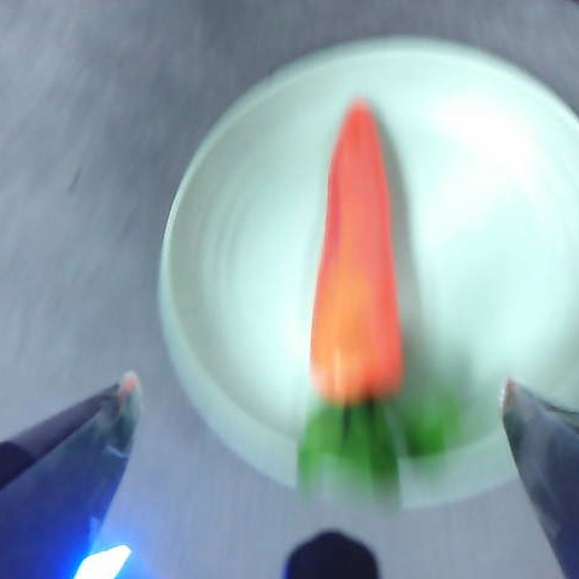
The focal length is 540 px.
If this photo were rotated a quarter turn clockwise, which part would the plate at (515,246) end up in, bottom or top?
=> Bottom
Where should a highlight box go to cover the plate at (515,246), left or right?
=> Right
